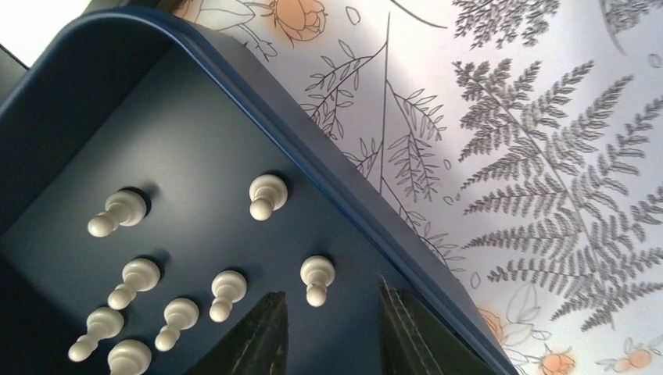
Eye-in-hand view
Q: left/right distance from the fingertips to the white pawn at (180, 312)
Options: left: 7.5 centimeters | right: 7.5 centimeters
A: left: 7.5 centimeters
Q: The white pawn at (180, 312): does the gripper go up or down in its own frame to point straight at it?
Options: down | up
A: down
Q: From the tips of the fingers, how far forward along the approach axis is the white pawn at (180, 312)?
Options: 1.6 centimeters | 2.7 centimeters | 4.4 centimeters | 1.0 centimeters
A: 4.4 centimeters
